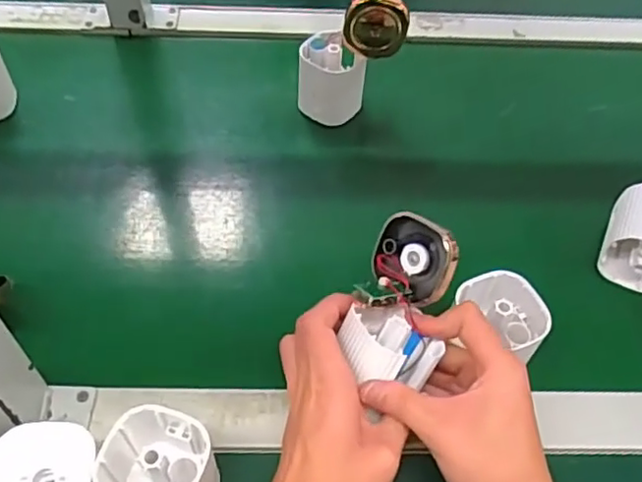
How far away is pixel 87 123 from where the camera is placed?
58.2 cm

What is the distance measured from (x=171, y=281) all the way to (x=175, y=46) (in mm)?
286

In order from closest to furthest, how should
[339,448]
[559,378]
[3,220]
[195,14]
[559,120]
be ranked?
[339,448] → [3,220] → [559,378] → [559,120] → [195,14]

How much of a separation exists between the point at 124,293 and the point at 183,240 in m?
0.064

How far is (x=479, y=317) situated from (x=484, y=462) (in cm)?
8.0

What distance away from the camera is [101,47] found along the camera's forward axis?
652mm

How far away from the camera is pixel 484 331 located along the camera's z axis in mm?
358

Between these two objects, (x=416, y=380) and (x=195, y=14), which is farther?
(x=195, y=14)

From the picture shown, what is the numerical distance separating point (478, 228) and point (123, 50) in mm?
407

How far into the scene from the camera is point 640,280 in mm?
482

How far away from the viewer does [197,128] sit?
0.583 meters

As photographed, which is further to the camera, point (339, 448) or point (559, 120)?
point (559, 120)

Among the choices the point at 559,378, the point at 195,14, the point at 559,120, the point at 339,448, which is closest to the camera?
the point at 339,448

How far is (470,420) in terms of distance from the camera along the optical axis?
341 mm

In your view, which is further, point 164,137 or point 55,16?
point 55,16

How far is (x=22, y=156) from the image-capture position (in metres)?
0.537

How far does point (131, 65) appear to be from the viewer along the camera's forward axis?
0.640m

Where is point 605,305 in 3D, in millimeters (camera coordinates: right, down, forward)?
(235, 53, 516)

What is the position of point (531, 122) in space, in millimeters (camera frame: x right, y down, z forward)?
(205, -115, 606)

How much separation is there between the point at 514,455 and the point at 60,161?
1.404ft

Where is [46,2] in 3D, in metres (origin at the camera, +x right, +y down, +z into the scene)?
(-0.298, -0.259, 0.677)

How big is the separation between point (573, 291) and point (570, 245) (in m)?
0.039

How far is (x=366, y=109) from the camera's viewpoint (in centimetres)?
60.2
